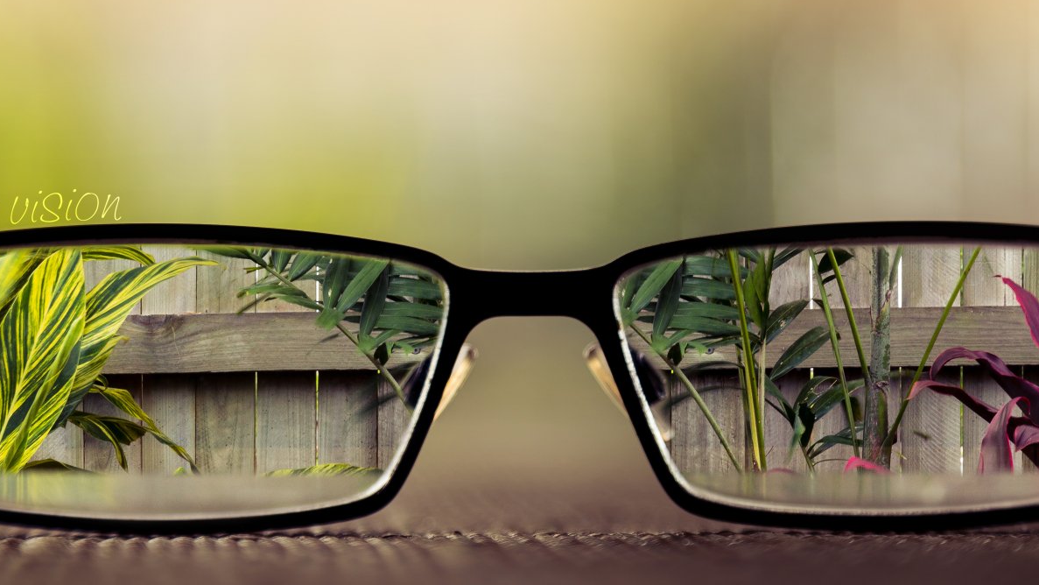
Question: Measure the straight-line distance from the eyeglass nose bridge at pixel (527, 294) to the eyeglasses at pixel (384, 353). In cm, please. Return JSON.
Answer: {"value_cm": 1.6}

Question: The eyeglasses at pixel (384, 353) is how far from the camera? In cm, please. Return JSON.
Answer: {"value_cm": 10.3}

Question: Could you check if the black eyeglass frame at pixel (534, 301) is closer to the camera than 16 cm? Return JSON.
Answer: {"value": true}

